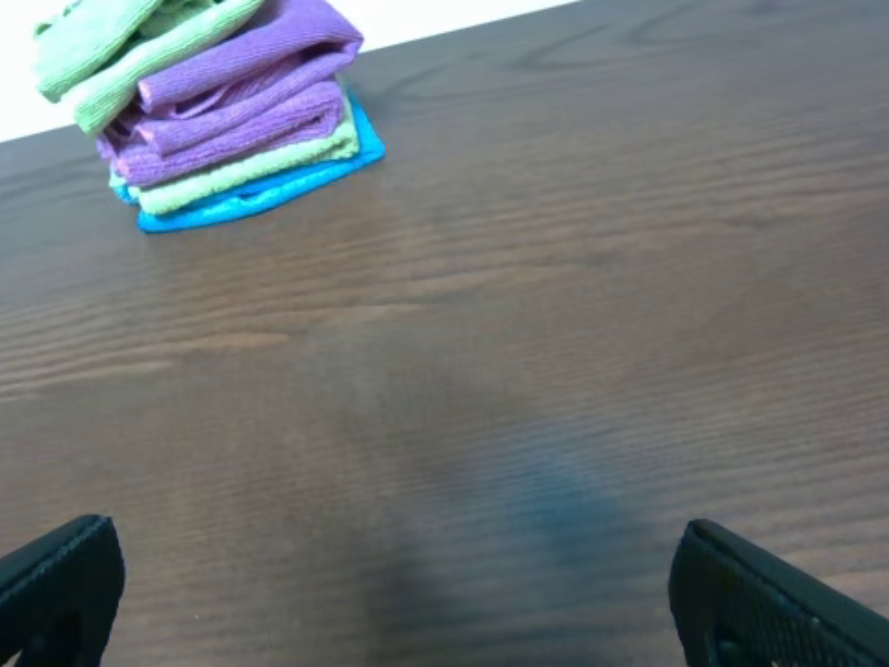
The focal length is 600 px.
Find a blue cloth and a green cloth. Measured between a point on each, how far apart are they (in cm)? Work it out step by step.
Blue cloth: pixel (276, 188), depth ~ 39.9 cm
Green cloth: pixel (165, 197), depth ~ 38.1 cm
Difference in the image plane ~ 6.8 cm
Depth difference = 39.9 - 38.1 = 1.8 cm
Distance = sqrt(difference in the image plane**2 + depth difference**2) = sqrt(6.8**2 + 1.8**2) = 7.0 cm
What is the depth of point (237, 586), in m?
0.230
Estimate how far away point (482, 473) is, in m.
0.245
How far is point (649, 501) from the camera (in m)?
0.224
